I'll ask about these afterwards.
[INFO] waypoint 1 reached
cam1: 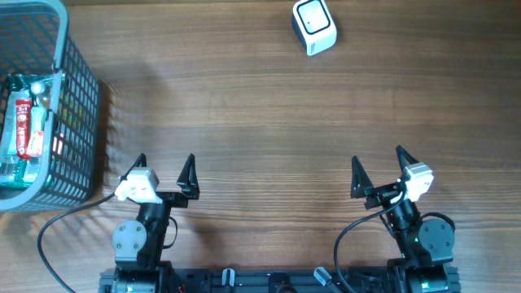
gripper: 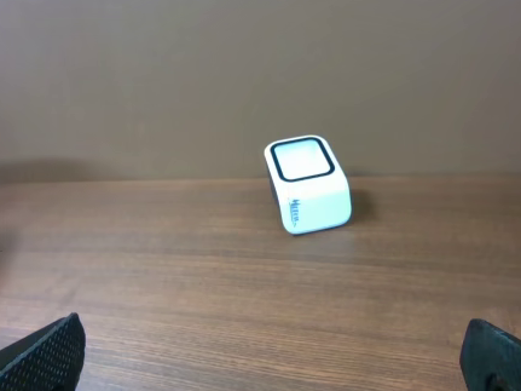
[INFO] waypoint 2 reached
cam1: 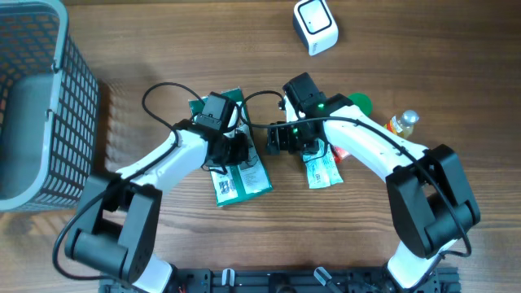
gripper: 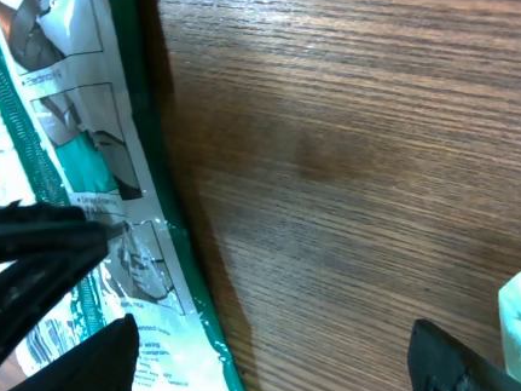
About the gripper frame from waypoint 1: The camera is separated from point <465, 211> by 49 centimeters.
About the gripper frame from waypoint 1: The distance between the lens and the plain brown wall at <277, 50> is 57 centimeters.
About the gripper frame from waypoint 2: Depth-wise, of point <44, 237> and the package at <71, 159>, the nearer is point <44, 237>.
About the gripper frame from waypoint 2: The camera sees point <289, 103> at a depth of 12 centimeters.
